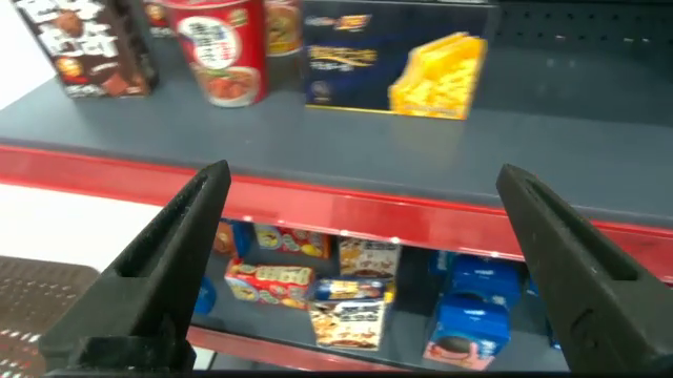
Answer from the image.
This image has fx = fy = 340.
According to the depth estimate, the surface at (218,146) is 30 cm from the camera.
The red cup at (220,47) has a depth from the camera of 29 cm.
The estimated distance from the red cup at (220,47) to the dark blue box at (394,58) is 15 cm.
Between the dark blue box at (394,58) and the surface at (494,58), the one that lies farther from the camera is the surface at (494,58).
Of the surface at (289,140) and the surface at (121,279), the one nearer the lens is the surface at (121,279).
